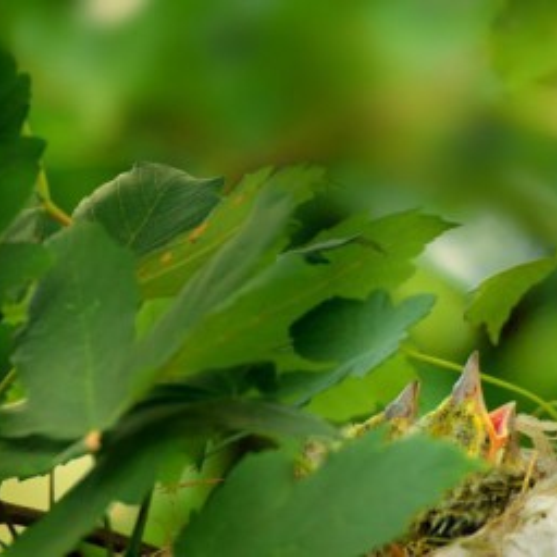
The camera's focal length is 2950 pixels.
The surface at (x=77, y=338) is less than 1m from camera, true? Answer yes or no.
yes
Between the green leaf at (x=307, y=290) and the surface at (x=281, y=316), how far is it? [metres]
around 0.013m
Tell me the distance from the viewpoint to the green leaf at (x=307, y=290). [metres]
around 0.674m
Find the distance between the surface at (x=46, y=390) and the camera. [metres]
around 0.646m
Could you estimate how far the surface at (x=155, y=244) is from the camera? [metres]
around 0.699m
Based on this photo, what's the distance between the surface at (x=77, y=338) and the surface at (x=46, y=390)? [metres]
around 0.014m
